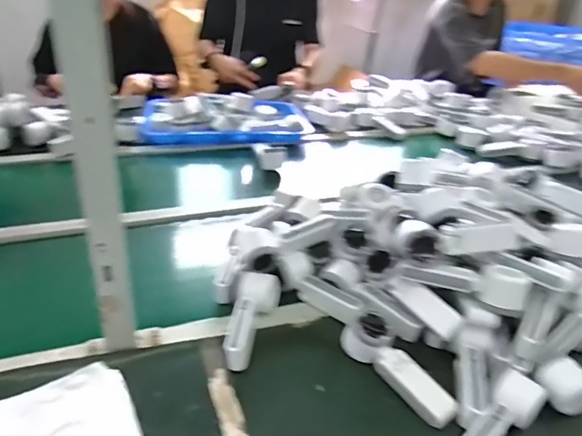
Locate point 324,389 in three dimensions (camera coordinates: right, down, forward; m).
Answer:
(0.043, 0.225, 0.617)

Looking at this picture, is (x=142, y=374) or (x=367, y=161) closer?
(x=142, y=374)

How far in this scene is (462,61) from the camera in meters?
1.736

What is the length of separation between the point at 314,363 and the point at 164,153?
0.797 meters

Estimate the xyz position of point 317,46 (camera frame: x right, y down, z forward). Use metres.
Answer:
(0.106, -0.695, 1.884)

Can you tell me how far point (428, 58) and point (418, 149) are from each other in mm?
582

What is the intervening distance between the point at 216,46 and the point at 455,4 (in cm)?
91.5

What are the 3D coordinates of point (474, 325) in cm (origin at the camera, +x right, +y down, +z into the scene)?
(25.4, 14.9, 66.9)

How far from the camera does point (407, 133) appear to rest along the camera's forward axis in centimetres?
144.0

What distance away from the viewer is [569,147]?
51.89 inches

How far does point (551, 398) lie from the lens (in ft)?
2.020

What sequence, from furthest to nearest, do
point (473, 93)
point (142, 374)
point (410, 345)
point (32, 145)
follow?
point (473, 93) → point (32, 145) → point (410, 345) → point (142, 374)

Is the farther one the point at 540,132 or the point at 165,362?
the point at 540,132

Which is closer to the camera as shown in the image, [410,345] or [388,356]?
[388,356]

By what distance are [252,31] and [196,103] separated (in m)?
0.641

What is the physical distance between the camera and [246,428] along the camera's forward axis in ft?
1.834

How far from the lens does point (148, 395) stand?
0.545 m

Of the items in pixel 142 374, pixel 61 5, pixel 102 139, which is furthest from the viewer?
pixel 142 374

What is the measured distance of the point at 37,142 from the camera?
1189 mm

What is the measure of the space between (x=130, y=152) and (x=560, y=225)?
38.00 inches

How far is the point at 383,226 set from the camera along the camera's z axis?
0.751m

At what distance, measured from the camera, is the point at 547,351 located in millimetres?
669

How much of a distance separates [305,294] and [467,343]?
9.56 inches
